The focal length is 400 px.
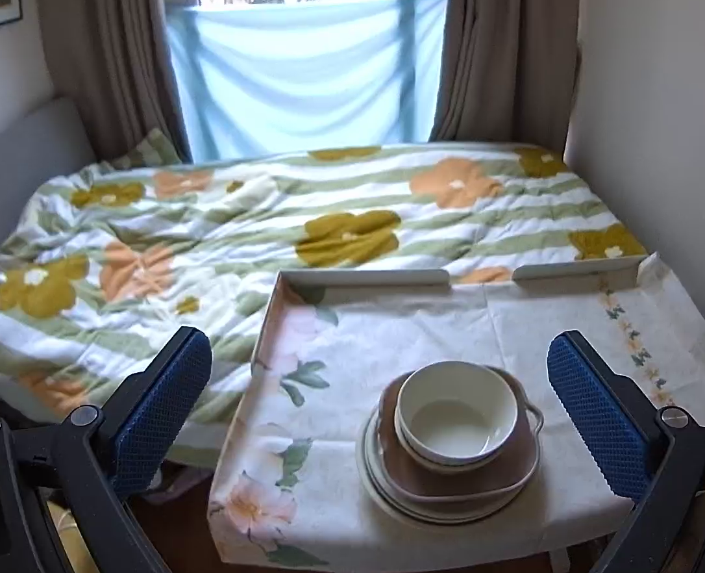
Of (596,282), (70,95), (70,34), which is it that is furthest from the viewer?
(70,95)

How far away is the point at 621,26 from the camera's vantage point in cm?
87.8

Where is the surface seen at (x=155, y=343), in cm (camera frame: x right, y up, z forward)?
(-43.6, -14.1, 81.1)

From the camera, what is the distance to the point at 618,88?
1.000m

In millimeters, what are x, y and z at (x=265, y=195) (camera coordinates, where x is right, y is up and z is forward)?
(-271, 275, 1201)

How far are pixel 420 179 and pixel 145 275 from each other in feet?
2.899

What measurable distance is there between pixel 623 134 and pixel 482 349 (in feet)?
3.466

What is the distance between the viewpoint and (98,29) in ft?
3.726

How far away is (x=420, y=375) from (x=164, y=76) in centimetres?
161.7

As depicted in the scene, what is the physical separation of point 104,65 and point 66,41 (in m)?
0.227

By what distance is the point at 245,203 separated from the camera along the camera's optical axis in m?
1.176

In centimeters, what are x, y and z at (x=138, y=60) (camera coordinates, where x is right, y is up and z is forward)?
(-90.1, 86.5, 127.1)

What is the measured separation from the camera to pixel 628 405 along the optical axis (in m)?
0.075

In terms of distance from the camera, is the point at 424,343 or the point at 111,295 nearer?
the point at 424,343

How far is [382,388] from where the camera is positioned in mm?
493

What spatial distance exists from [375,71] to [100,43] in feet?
3.942

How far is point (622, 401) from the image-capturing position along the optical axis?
7.6 centimetres

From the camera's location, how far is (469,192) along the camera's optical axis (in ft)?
3.841

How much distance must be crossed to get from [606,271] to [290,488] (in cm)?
58.4

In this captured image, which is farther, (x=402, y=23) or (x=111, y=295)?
(x=402, y=23)

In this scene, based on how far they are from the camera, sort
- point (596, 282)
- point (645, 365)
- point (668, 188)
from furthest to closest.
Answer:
point (668, 188) → point (596, 282) → point (645, 365)

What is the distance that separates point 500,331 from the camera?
543mm
